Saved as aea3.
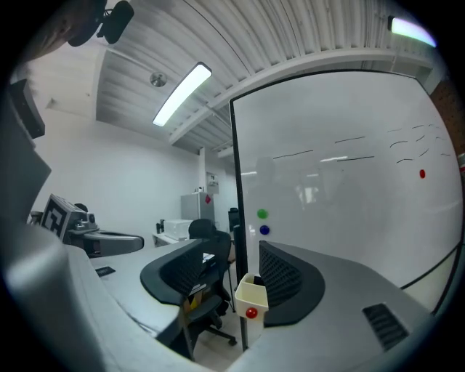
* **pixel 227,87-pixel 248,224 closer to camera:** Pixel 248,224.
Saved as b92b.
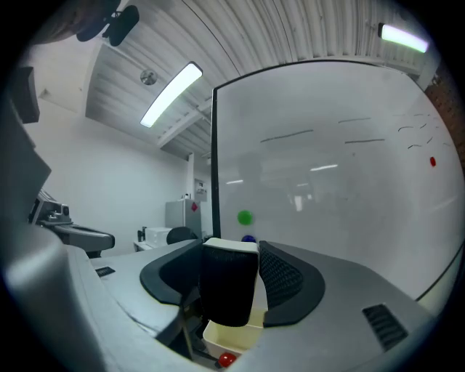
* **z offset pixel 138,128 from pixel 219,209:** 148.0 centimeters.
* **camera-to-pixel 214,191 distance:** 27.6 centimeters.
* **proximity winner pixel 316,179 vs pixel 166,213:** Pixel 316,179.
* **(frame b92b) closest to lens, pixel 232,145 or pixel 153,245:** Pixel 232,145.
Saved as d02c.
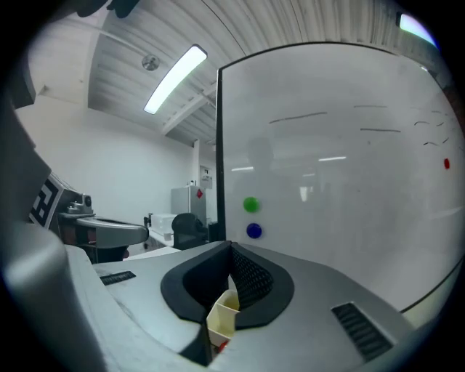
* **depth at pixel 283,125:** 20.6 centimeters.
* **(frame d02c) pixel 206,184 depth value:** 303.3 centimeters.
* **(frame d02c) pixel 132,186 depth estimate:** 165.9 centimeters.
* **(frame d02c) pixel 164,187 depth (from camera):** 219.9 centimeters.
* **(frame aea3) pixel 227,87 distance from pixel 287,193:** 199.6 centimeters.
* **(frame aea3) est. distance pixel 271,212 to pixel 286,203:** 5.5 centimeters.
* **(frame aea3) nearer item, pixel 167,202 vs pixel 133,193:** Pixel 133,193.
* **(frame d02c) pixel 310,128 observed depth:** 18.0 centimeters.
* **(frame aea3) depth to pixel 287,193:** 30.9 centimeters.
